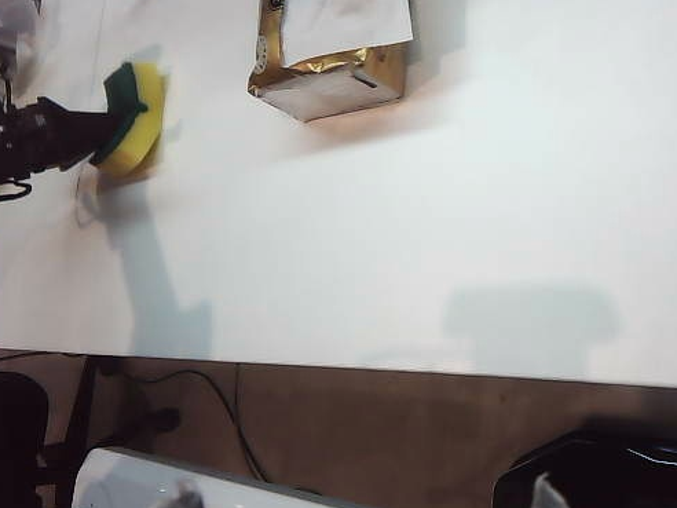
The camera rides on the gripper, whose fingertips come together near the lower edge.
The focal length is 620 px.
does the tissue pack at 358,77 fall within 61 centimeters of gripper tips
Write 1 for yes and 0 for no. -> 1
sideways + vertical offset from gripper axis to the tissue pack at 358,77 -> left: 4.1 centimeters and down: 3.1 centimeters
